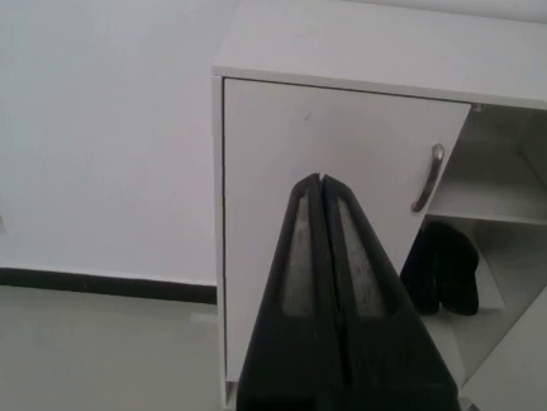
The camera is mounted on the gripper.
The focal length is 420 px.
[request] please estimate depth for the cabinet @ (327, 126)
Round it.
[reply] 34 cm
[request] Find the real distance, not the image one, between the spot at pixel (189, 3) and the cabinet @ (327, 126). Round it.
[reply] 28 cm
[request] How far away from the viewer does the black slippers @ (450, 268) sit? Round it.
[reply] 62 cm
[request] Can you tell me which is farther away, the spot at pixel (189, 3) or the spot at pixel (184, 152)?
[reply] the spot at pixel (184, 152)
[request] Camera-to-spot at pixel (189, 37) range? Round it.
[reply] 53 cm
